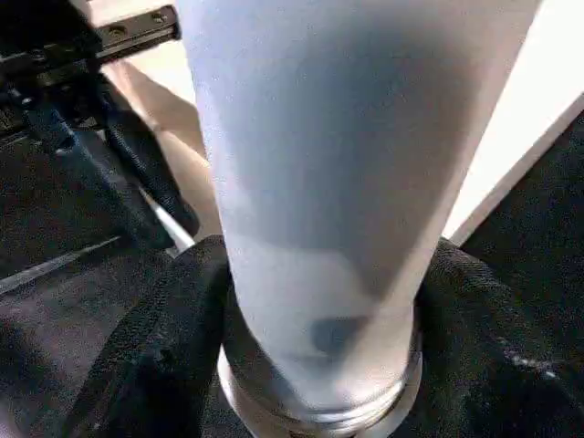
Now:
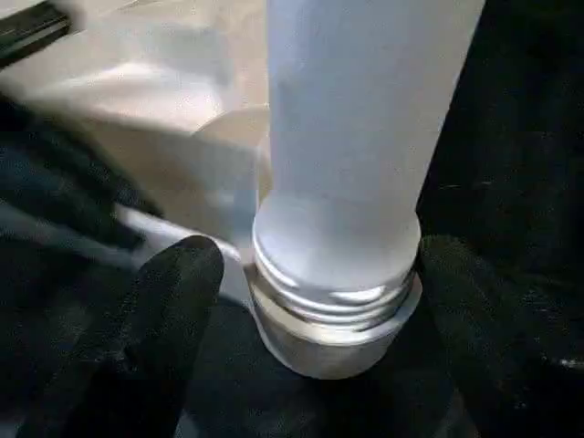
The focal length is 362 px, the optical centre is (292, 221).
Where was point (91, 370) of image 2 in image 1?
on the gripper
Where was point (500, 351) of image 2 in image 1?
on the gripper
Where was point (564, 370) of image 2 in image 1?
on the gripper
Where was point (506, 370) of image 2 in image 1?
on the gripper
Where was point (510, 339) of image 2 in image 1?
on the gripper
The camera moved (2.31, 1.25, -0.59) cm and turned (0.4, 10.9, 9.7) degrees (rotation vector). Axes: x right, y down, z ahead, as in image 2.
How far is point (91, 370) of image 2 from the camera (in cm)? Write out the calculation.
Match in image 1: it moves with the camera, so can't triangulate
Depth by eye ≈ 5.5 cm
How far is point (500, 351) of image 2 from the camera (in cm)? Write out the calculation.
Match in image 1: it moves with the camera, so can't triangulate
Depth by eye ≈ 6.2 cm
